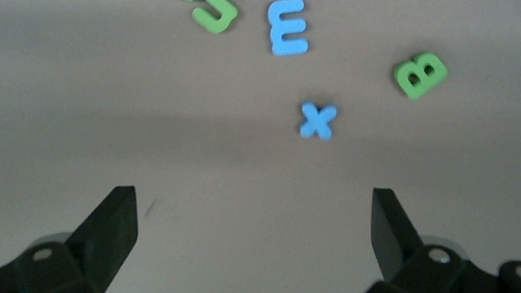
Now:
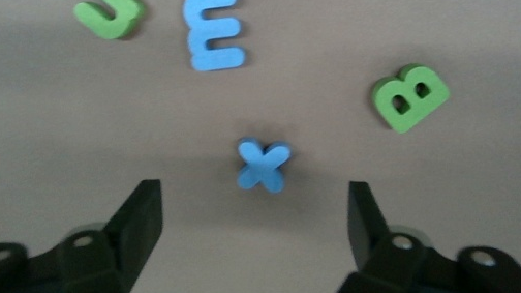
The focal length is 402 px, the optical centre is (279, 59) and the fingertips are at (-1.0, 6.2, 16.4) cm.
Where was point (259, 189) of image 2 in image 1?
[315, 138]
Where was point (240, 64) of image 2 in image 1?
[305, 50]
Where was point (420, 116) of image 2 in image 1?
[427, 88]
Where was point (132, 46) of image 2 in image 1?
[231, 37]
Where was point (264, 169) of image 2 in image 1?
[318, 123]
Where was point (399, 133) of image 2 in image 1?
[412, 99]
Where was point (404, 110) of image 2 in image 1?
[416, 83]
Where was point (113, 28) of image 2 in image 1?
[218, 25]
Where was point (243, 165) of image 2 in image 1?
[304, 120]
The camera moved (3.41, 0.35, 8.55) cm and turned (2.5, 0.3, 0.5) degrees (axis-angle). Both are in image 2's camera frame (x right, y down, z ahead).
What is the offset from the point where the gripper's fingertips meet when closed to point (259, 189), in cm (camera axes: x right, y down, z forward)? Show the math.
Same point in image 1: (315, 138)
Lens distortion: small
Corrected for the turn = (315, 138) rotated by (-2.5, -0.3, -0.5) degrees = (314, 156)
Shift in x = 314 - 259 = 55 px
Pixels from centre = 314 - 279 = 35 px
Depth = (focal length · move right - pixels from centre · move ahead) / shift = (402 · 3.41 - 35 · 8.55) / 55 = (1370.82 - 299.25) / 55 = 1071.57 / 55 = 19.5 cm
Right of the camera = (x - centre x) · depth / focal length = (259 - 279) · 19.5 / 402 = -1.0 cm
Down from the camera = (y - centre y) · depth / focal length = (189 - 59) · 19.5 / 402 = 6.3 cm
Offset = (right, down, depth) - fingertips = (-1.0, 6.3, 19.5) - (-1.0, 6.2, 16.4) = (0.0, 0.1, 3.1) cm
Between the fingers? no
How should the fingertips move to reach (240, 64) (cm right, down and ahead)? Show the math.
Same point in image 1: (305, 50)
Lens distortion: small
Corrected for the turn = (305, 50) rotated by (-2.5, -0.3, -0.5) degrees = (303, 67)
Shift in x = 303 - 240 = 63 px
Pixels from centre = 303 - 279 = 24 px
Depth = (focal length · move right - pixels from centre · move ahead) / shift = (402 · 3.41 - 24 · 8.55) / 63 = (1370.82 - 205.2) / 63 = 1165.62 / 63 = 18.5 cm
Right of the camera = (x - centre x) · depth / focal length = (240 - 279) · 18.5 / 402 = -1.8 cm
Down from the camera = (y - centre y) · depth / focal length = (64 - 59) · 18.5 / 402 = 0.2 cm
Offset = (right, down, depth) - fingertips = (-1.8, 0.2, 18.5) - (-1.0, 6.2, 16.4) = (-0.8, -6.0, 2.1) cm
Between the fingers? no
